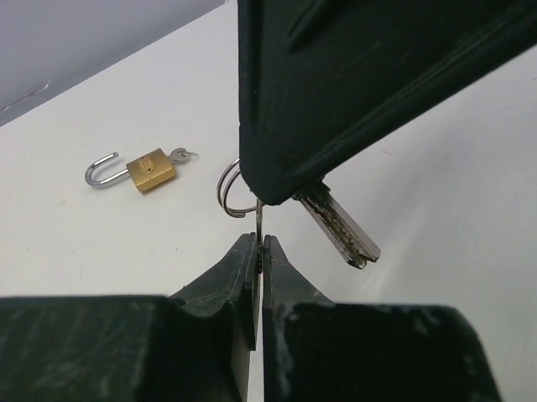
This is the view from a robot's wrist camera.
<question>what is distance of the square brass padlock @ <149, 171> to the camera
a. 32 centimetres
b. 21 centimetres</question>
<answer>a. 32 centimetres</answer>
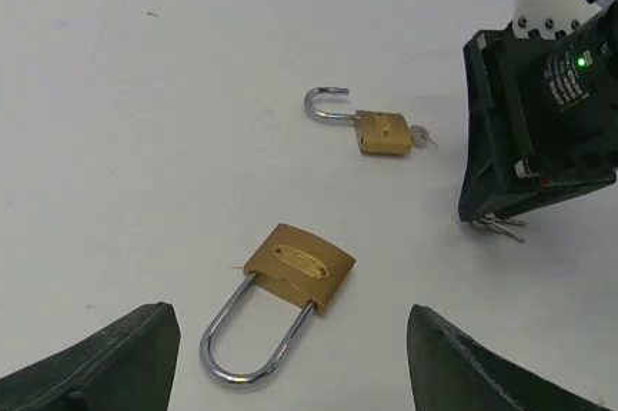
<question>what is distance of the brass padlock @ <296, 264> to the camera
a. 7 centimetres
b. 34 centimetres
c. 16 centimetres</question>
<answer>b. 34 centimetres</answer>
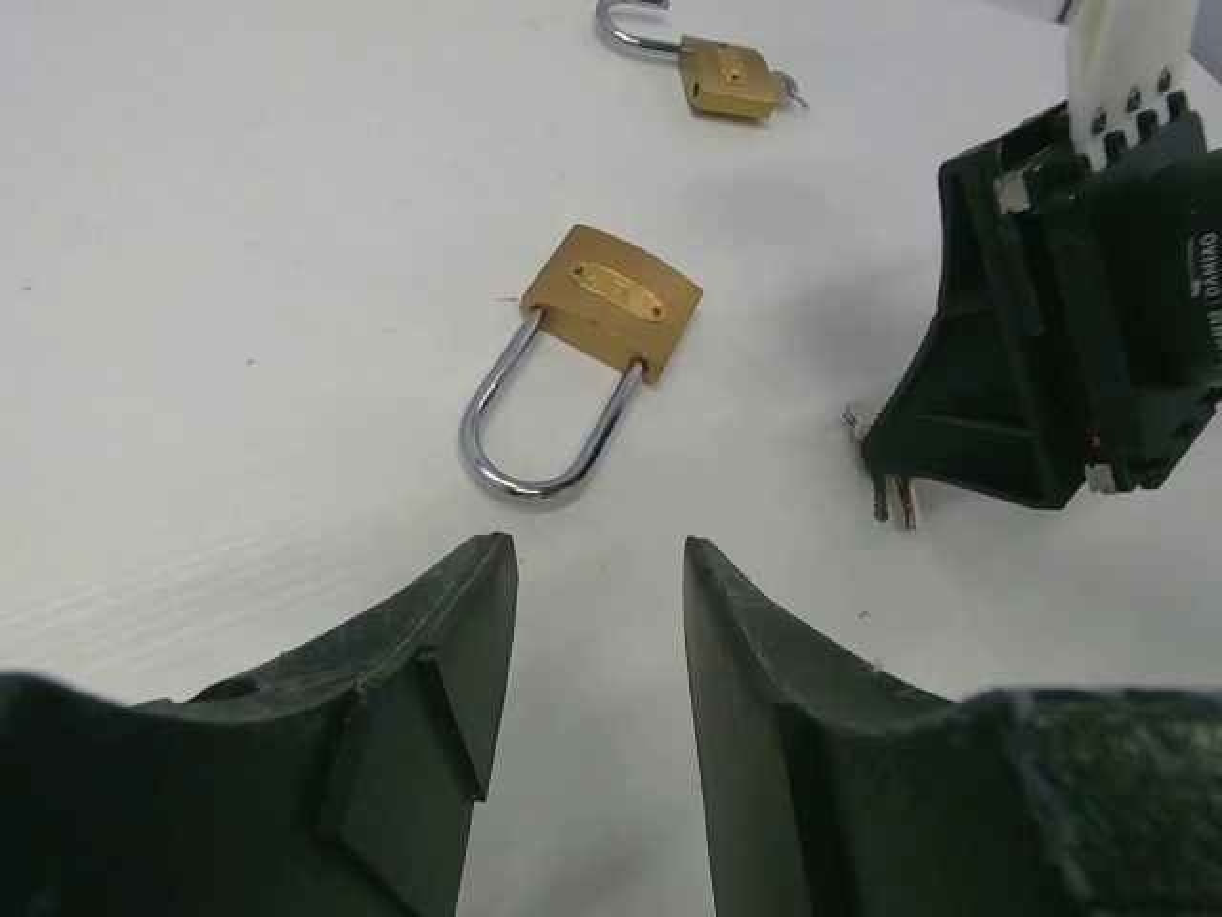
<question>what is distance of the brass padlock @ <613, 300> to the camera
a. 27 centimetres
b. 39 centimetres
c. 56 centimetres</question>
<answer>a. 27 centimetres</answer>
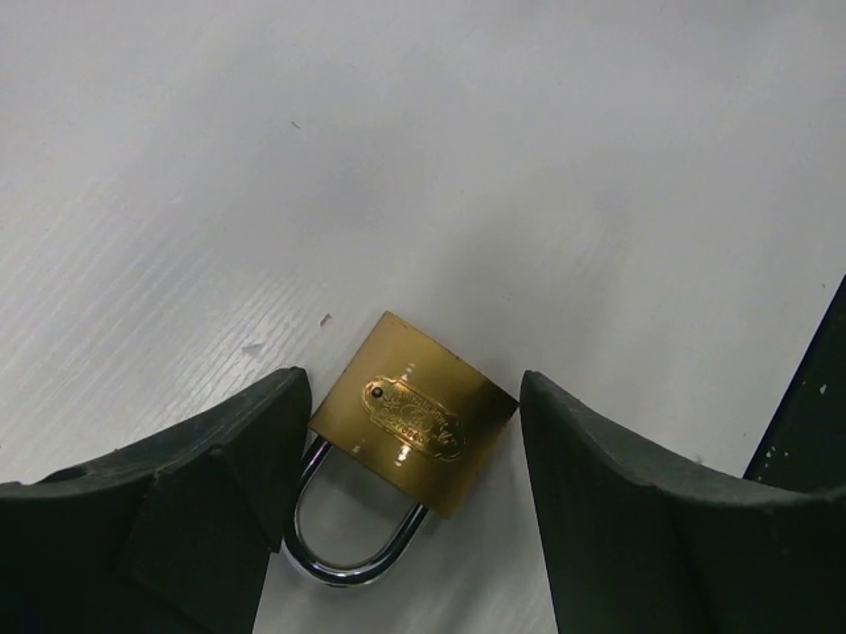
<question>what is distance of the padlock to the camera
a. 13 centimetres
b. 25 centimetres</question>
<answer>a. 13 centimetres</answer>
